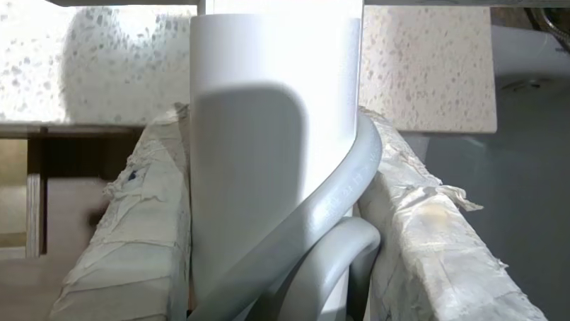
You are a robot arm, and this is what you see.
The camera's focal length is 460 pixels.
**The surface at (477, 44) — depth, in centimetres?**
It's 36.7 cm away.

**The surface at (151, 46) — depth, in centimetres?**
It's 26.5 cm away.

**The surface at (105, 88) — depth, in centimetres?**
It's 25.2 cm away.

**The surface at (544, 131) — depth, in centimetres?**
It's 104.1 cm away.

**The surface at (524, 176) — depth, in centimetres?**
It's 109.6 cm away.

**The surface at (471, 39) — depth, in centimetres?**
It's 36.5 cm away.

